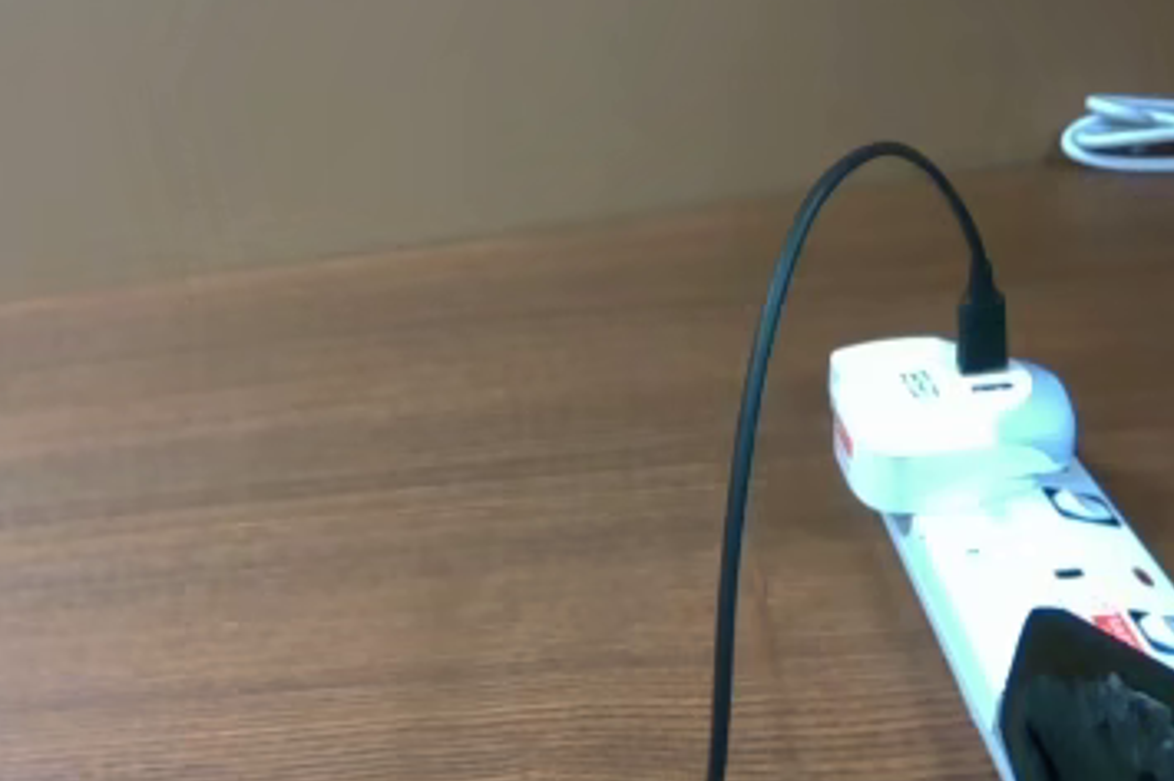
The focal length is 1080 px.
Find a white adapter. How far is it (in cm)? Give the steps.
Location: (954, 445)
Edges: (921, 601), (1112, 503)
Span in pixels = √((1112 - 921)² + (601 - 503)²) = 215 px
True span ≈ 6.9 cm
Distance = focal length × true span / span in pixels = 1080 × 6.9 / 215 = 34.7 cm
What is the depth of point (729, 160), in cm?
61.8
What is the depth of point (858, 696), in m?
0.308
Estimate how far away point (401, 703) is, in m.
0.329
